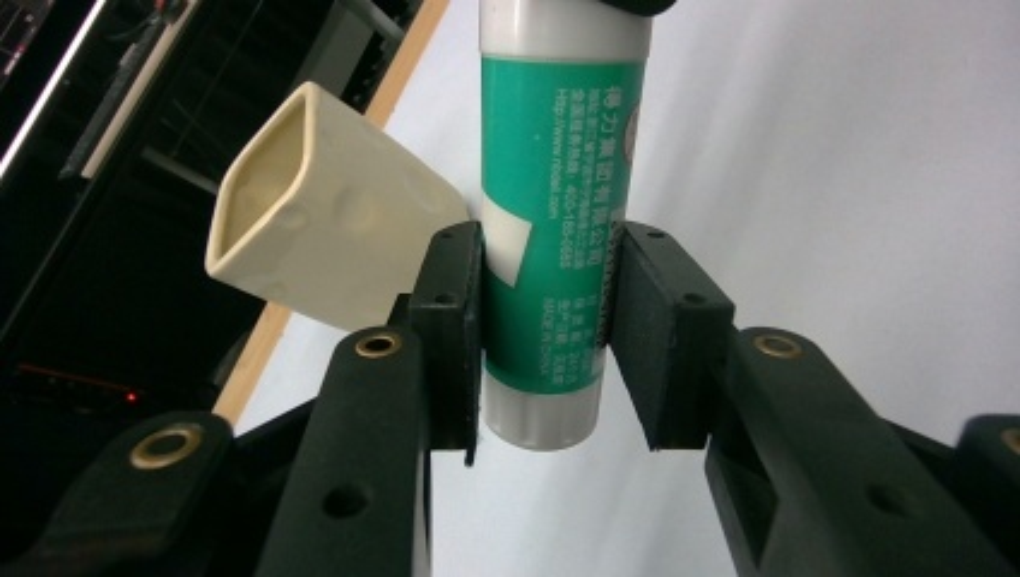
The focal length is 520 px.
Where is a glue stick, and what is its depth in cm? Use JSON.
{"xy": [564, 46], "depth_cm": 7.8}
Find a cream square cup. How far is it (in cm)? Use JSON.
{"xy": [335, 205], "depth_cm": 21.1}
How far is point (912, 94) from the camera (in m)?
0.171
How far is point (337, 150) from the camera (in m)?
0.218
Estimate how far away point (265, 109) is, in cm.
182.7
